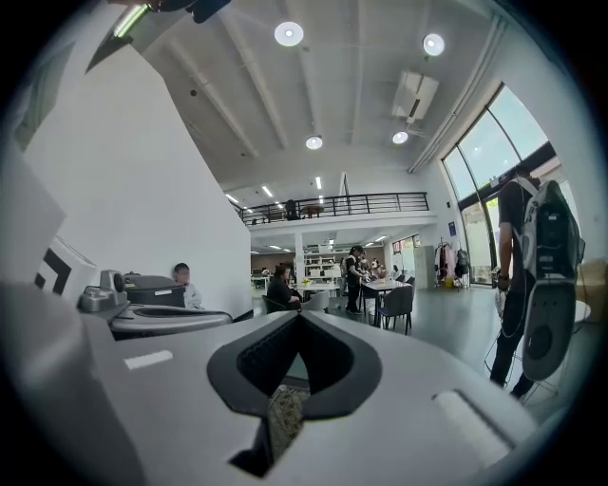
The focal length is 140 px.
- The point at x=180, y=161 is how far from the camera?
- about 1.42 meters
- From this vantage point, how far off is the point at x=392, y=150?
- about 4.60 meters
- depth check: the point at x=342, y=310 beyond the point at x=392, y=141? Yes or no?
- no
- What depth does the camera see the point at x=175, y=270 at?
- about 1.33 meters
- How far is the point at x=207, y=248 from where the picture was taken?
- about 1.97 meters
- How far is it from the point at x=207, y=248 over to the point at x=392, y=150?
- about 6.84 meters
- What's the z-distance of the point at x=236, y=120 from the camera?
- about 3.56 meters
